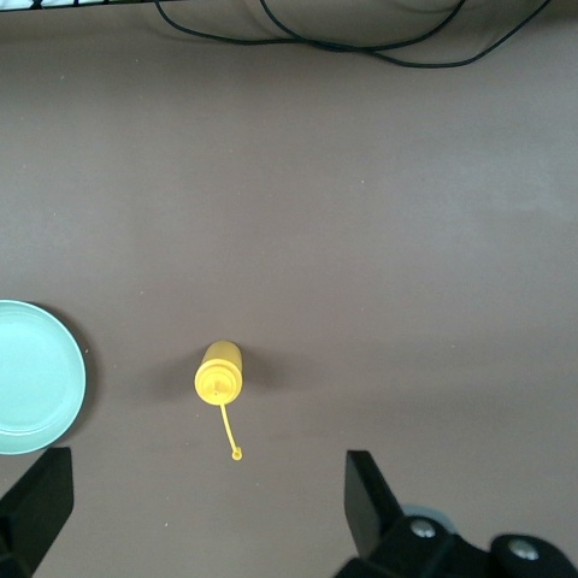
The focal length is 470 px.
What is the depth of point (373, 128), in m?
0.593
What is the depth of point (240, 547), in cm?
62.4
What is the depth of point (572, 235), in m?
0.600
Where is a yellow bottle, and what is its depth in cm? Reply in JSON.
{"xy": [218, 376], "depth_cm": 45.8}
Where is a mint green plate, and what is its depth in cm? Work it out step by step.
Location: (6, 373)
Edge pixels: (7, 300), (7, 453)
Span in the image = 453 - 300 = 153 px
Real span ≈ 19.7 cm
Distance = focal length · real span / span in the image = 470 · 19.7 / 153 = 60.5 cm
